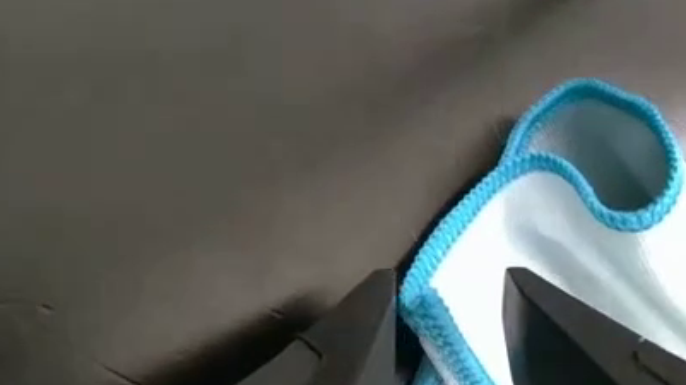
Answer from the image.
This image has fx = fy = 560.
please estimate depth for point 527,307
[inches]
approximately 3.4 in
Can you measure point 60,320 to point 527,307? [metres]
approximately 0.069 m
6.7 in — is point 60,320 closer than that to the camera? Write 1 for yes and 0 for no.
1
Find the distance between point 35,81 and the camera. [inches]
approximately 3.4 in
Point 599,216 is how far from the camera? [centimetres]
approximately 12.0 cm
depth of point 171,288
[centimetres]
approximately 8.8 cm
